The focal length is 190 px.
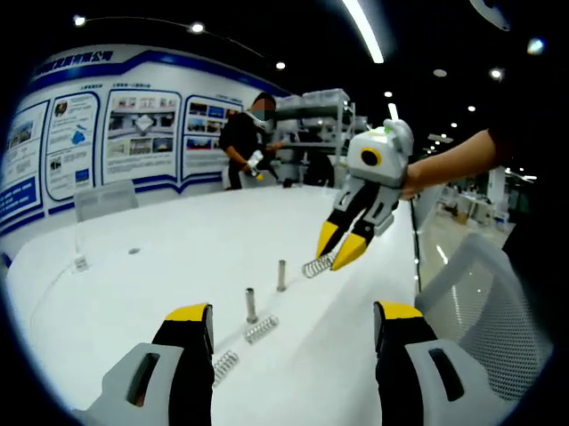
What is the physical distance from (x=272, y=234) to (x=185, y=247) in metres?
0.26

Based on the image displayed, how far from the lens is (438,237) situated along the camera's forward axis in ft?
7.51

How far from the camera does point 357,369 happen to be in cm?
15.2

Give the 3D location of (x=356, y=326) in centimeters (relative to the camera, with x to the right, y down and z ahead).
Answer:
(10.4, 16.5, 22.3)

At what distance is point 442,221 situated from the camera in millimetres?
3104

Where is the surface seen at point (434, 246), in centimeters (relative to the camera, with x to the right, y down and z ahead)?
(207.7, 45.9, 197.1)

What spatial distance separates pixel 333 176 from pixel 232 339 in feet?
6.79

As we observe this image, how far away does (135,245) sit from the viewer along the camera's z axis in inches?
16.17

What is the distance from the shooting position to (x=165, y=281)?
0.30m

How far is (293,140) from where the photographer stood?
2387 millimetres

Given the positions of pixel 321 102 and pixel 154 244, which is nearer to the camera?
pixel 154 244

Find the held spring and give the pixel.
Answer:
[314, 265]

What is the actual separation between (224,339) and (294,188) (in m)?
1.42

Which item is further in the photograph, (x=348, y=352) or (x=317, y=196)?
(x=317, y=196)

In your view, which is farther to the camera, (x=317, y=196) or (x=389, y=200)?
(x=317, y=196)

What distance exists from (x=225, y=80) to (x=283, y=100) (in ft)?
3.12

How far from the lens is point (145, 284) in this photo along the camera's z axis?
275mm

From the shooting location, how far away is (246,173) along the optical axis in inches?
58.35
